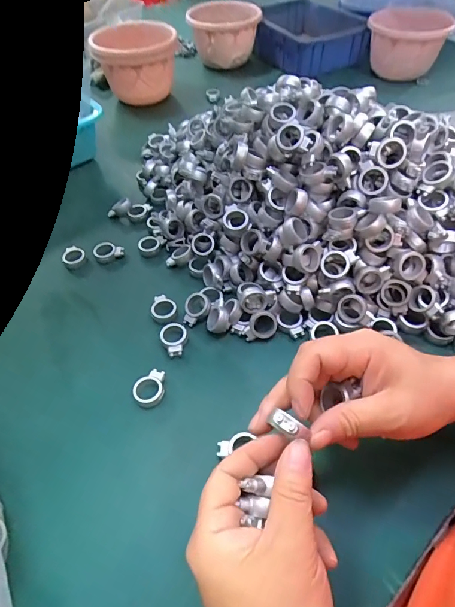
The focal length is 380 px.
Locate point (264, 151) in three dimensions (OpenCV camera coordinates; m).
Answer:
(0.037, -0.151, 0.376)

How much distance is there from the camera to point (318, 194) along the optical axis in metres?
0.36

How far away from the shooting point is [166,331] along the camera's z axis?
369 mm

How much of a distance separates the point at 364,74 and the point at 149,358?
0.70 meters

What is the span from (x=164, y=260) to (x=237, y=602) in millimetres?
340

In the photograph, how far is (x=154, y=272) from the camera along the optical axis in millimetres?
432

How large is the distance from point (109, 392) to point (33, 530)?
0.368ft

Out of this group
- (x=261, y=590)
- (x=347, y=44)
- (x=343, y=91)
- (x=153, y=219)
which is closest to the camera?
(x=261, y=590)

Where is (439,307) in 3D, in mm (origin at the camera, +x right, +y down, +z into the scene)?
(185, 4, 329)

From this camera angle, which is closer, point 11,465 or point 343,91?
point 11,465

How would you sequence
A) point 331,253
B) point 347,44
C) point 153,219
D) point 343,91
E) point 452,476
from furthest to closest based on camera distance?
point 347,44
point 153,219
point 343,91
point 331,253
point 452,476

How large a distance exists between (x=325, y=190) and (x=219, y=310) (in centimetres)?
15.2

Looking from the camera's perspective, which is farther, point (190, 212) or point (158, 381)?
point (190, 212)

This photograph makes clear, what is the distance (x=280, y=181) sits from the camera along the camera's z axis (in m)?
0.36

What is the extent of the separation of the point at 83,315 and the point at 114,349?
0.06m

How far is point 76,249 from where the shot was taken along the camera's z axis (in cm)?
44.9

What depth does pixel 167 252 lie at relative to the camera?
44.6cm

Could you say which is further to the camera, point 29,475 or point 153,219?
point 153,219

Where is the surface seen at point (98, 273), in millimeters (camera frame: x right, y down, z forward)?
(-148, -35, 435)

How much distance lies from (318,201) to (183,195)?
0.540 ft

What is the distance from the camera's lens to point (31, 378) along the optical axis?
355 millimetres

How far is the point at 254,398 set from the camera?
0.33 m

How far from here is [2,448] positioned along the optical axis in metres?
0.30
